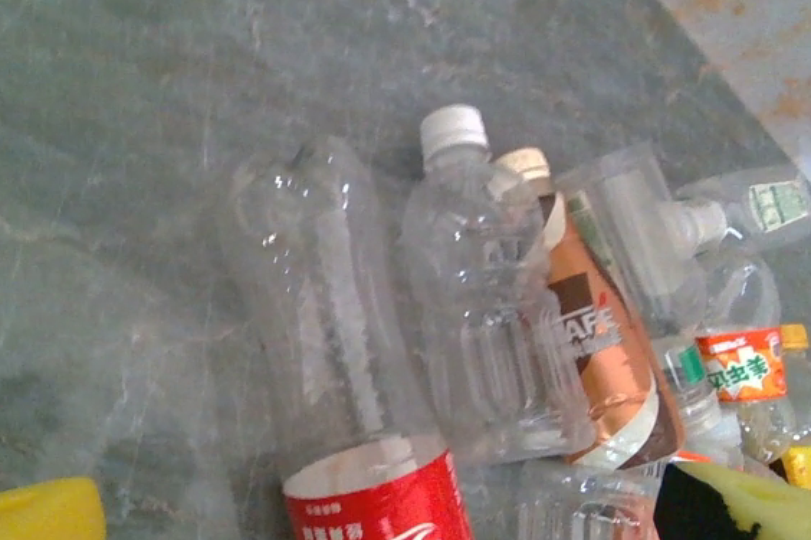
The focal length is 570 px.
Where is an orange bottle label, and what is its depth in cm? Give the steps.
Pixel: (745, 368)
Opposite edges: (738, 333), (746, 399)
Size in pixels = sqrt((746 - 738)^2 + (399 - 333)^2) = 66 px
Physical size ≈ 4.0 cm
Distance = focal length * physical size / size in pixels = 570 * 4.0 / 66 = 34.5 cm
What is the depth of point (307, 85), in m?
0.264
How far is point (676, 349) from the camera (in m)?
0.303
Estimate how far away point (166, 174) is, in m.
0.220
